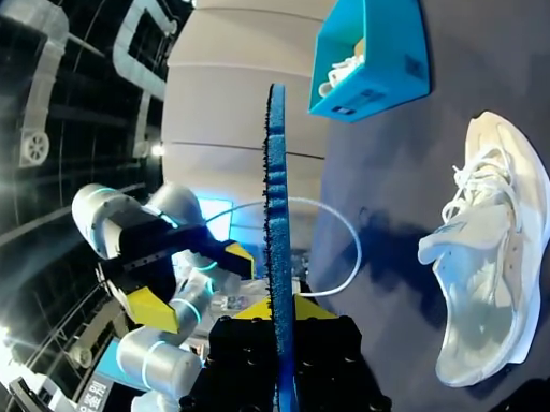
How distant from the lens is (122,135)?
4684mm

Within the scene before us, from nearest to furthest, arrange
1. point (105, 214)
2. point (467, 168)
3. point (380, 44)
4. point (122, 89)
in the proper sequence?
point (467, 168)
point (105, 214)
point (380, 44)
point (122, 89)

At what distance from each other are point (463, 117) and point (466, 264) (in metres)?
0.222

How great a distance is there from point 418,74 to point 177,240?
44.7 cm

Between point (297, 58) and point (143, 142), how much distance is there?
5575 millimetres

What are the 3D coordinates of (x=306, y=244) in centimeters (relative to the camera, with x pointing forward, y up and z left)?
(227.4, -38.9, -32.3)

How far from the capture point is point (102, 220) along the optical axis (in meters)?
0.227

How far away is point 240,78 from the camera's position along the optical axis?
1589mm

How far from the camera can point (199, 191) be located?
6.661 feet

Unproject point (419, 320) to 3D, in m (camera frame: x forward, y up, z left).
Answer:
(0.282, -0.188, -0.236)

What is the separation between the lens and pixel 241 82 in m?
1.602

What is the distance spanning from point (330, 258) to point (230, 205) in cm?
139.7

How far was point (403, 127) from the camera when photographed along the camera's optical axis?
387 millimetres

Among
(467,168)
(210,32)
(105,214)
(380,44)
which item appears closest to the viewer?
(467,168)

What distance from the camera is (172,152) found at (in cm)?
185.0

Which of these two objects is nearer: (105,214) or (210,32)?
(105,214)

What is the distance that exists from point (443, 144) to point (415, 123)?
0.091 metres

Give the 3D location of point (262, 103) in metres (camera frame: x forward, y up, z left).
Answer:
(1.698, 0.829, 0.106)

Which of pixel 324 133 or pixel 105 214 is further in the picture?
pixel 324 133

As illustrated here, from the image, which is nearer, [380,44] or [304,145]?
[380,44]

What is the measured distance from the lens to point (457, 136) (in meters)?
0.245

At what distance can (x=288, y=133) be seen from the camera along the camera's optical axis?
5.978 ft

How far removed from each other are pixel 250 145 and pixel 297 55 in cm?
88.0
